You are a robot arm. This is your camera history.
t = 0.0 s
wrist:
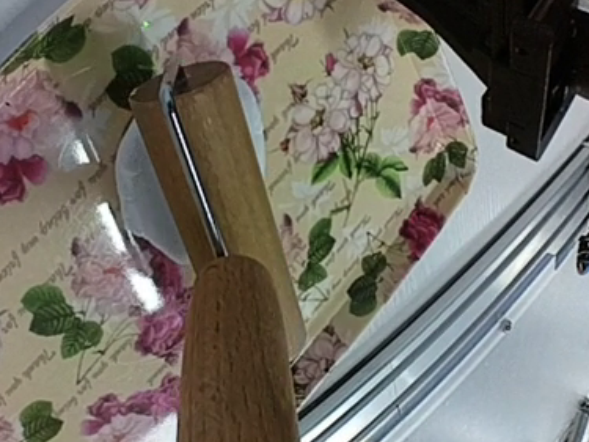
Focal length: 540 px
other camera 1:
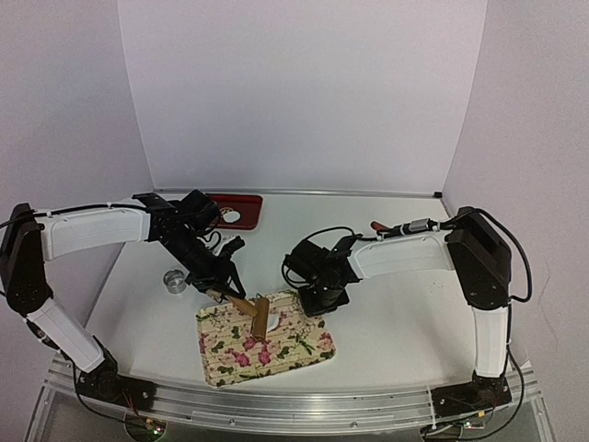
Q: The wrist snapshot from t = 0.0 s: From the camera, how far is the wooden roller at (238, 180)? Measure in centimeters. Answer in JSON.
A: {"answer_cm": 14.9}
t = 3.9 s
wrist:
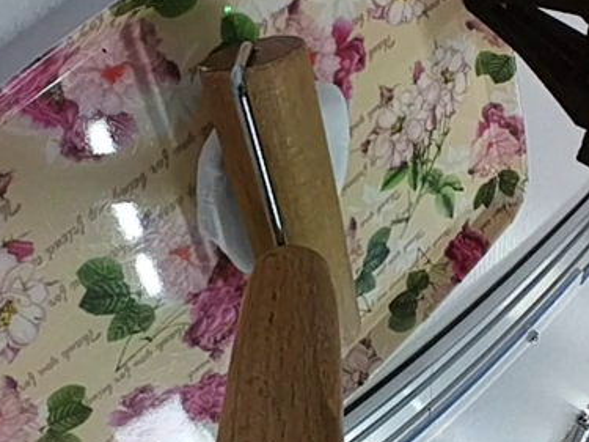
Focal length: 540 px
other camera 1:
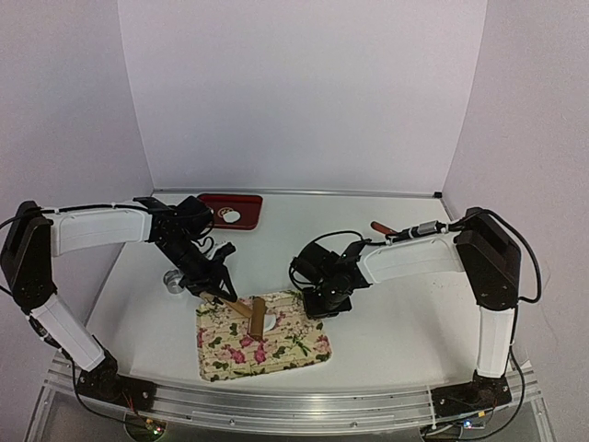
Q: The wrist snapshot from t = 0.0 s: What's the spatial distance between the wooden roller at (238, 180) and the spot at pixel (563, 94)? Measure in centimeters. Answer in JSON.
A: {"answer_cm": 12.5}
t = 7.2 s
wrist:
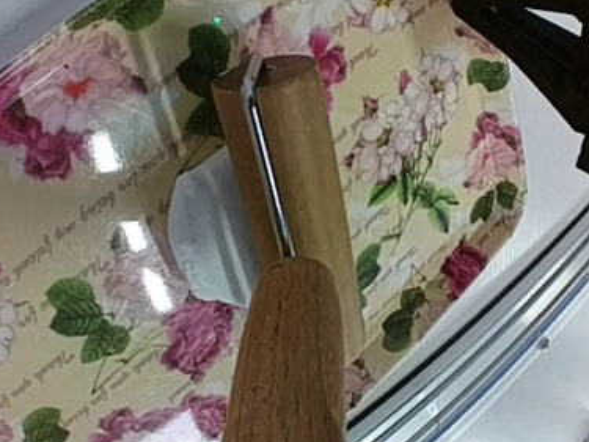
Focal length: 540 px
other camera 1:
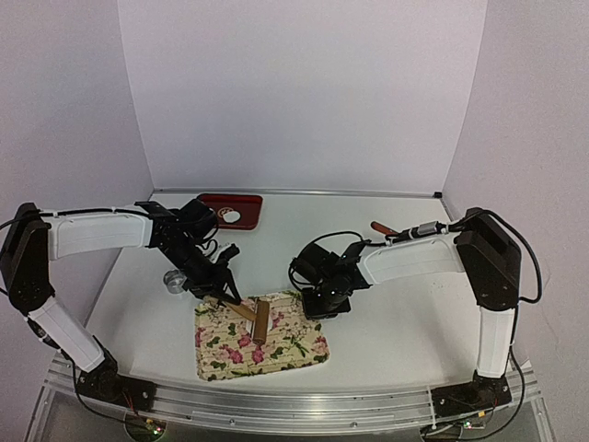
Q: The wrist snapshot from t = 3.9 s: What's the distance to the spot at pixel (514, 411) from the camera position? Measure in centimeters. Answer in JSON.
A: {"answer_cm": 48.8}
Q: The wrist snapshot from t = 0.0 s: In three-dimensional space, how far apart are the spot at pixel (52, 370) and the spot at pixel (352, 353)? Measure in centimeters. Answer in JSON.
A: {"answer_cm": 18.1}
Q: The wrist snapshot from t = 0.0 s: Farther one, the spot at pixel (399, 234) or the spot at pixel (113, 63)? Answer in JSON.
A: {"answer": "spot at pixel (399, 234)"}
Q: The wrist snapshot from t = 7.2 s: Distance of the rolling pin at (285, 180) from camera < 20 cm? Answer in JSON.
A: {"answer": true}
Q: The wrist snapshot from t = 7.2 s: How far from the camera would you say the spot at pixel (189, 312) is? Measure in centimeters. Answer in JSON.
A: {"answer_cm": 18.9}
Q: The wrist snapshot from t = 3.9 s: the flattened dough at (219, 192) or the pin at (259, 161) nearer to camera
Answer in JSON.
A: {"answer": "pin"}
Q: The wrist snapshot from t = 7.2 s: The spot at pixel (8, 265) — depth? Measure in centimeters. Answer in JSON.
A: {"answer_cm": 14.4}
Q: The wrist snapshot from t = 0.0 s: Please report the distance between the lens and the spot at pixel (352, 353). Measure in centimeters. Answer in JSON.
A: {"answer_cm": 31.4}
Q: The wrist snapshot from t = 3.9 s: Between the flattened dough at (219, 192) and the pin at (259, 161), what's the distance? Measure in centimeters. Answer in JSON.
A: {"answer_cm": 2.7}
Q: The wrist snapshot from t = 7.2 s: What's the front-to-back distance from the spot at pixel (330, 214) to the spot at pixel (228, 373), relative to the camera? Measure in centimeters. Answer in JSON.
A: {"answer_cm": 5.8}
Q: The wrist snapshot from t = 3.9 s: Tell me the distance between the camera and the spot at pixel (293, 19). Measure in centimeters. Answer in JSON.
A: {"answer_cm": 17.3}
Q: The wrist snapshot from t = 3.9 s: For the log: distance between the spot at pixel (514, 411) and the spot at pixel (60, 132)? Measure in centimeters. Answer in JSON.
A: {"answer_cm": 50.2}
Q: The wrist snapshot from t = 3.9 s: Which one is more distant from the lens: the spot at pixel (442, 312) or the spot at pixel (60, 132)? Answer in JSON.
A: {"answer": "spot at pixel (442, 312)"}
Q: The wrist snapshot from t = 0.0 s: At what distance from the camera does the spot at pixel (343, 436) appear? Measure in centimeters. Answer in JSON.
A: {"answer_cm": 31.4}
